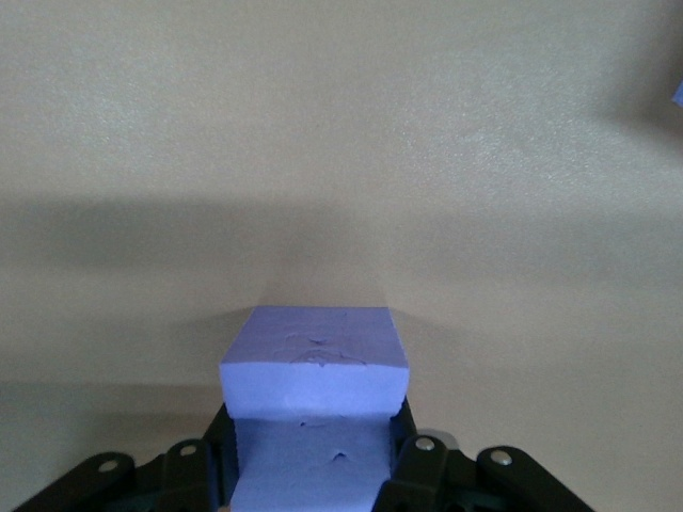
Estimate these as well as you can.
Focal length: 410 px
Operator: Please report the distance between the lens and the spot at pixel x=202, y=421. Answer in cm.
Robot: Somewhere near 19.2 centimetres.
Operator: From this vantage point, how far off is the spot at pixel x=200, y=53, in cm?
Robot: Depth: 16.6 centimetres.
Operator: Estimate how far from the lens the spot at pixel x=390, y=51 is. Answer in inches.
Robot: Estimated at 6.5 inches.
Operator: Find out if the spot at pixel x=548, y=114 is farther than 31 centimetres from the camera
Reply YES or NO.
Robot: NO
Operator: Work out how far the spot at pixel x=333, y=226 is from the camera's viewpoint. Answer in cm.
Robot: Somewhere near 17.8 centimetres.
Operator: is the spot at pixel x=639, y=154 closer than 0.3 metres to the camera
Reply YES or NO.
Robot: YES
